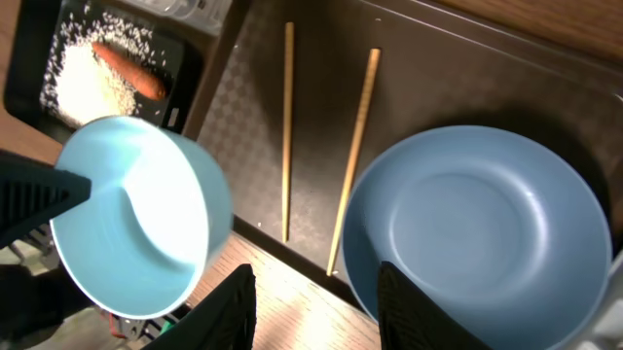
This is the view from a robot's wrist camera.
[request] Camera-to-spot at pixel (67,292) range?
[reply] 391 mm.
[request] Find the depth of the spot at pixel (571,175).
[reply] 232 mm.
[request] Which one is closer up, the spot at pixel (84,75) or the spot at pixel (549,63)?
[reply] The spot at pixel (549,63).
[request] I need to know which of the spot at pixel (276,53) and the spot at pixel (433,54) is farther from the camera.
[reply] The spot at pixel (276,53).
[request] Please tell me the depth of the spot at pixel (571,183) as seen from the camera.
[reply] 236 mm.
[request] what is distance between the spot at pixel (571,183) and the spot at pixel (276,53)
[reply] 293 mm.
